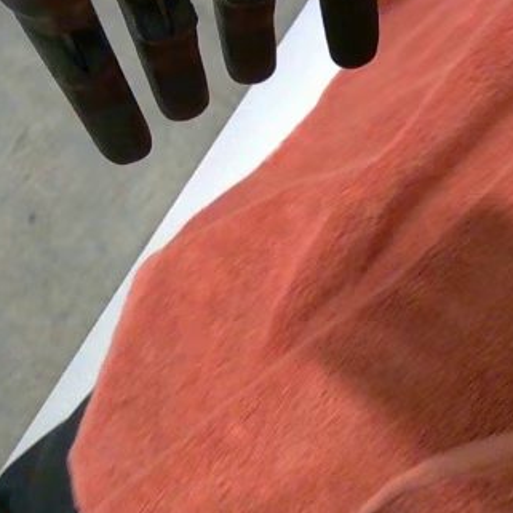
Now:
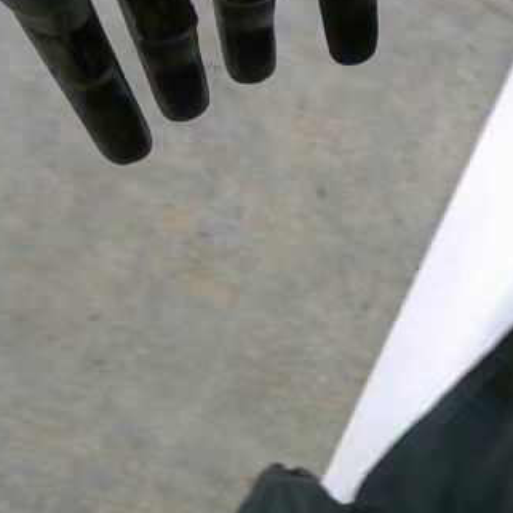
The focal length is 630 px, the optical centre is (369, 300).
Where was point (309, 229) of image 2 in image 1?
[17, 246]
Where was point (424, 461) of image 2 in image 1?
[49, 457]
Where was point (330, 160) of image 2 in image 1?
[43, 191]
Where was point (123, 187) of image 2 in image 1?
out of view
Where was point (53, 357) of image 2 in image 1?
out of view
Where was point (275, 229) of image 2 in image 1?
out of view
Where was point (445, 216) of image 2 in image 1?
[144, 250]
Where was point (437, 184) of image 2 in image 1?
[140, 223]
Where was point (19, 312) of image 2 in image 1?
out of view
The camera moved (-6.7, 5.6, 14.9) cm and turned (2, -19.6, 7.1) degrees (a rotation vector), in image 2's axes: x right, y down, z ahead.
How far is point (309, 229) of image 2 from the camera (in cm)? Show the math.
In image 1: (17, 246)
Lens distortion: small
Without the rotation = (17, 246) rotated by (-2, 19.6, -7.1) degrees = (260, 300)
Shift in y = 300 - 229 = 71 px
Pixels from centre = 300 - 300 = 0 px
Depth = (focal length * move down - pixels from centre * move ahead) / shift = (630 * 5.6 - 0 * 14.9) / 71 = (3528 - 0) / 71 = 3528 / 71 = 49.7 cm
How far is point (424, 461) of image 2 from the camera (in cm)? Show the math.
In image 1: (49, 457)
Lens distortion: small
Without the rotation = (49, 457) rotated by (-2, 19.6, -7.1) degrees = (306, 487)
Shift in x = 306 - 424 = -118 px
Pixels from centre = 306 - 369 = -63 px
Depth = (focal length * move right - pixels from centre * move ahead) / shift = (630 * (-6.7) - (-63) * 14.9) / (-118) = (-4221 - (-938.7)) / (-118) = -3282.3 / (-118) = 27.8 cm
